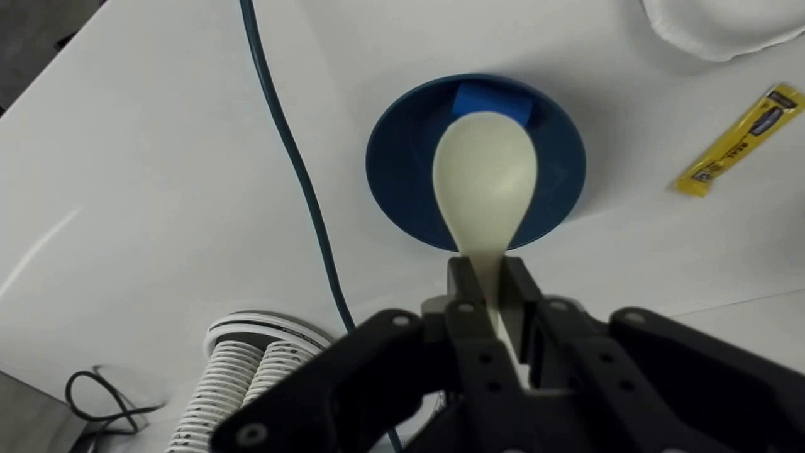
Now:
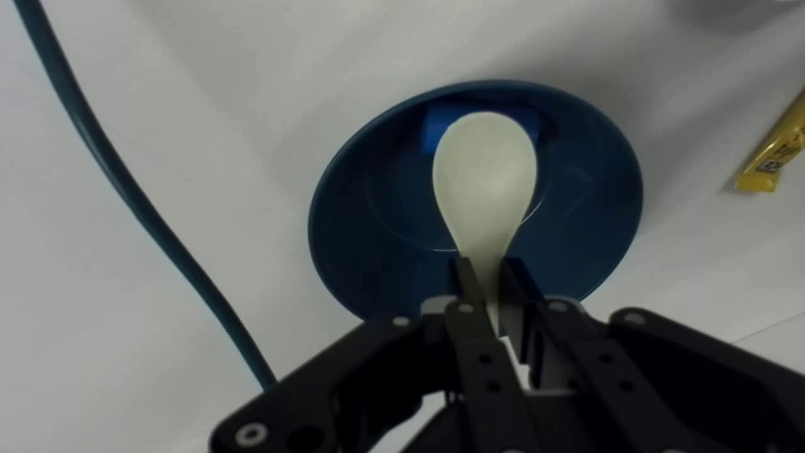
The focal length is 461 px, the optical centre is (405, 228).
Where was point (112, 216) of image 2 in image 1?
[236, 117]
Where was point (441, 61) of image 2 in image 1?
[474, 56]
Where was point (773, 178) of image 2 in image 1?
[706, 187]
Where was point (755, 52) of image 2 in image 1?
[695, 91]
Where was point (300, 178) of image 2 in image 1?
[365, 116]
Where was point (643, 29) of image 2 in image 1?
[615, 60]
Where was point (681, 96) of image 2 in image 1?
[639, 112]
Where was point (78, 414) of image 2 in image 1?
[172, 258]
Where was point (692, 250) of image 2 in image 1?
[640, 231]
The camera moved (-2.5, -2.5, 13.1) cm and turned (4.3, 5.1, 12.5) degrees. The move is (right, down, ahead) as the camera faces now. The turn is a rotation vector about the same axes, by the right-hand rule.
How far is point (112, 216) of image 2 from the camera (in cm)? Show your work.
Match in image 1: (236, 117)
Lens distortion: small
With the camera's turn undone = (236, 117) rotated by (-4.3, -5.1, -12.5) degrees = (173, 194)
Shift in x = 173 - 112 = 61 px
Pixels from centre = 173 - 405 = -232 px
Depth = (focal length * move right - pixels from centre * move ahead) / shift = (461 * (-2.5) - (-232) * 13.1) / 61 = (-1152.5 - (-3039.2)) / 61 = 1886.7 / 61 = 30.9 cm
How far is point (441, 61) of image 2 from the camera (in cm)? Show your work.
Match in image 1: (474, 56)
Lens distortion: small
With the camera's turn undone = (474, 56) rotated by (-4.3, -5.1, -12.5) degrees = (398, 89)
Shift in x = 398 - 441 = -43 px
Pixels from centre = 398 - 405 = -7 px
Depth = (focal length * move right - pixels from centre * move ahead) / shift = (461 * (-2.5) - (-7) * 13.1) / (-43) = (-1152.5 - (-91.7)) / (-43) = -1060.8 / (-43) = 24.7 cm
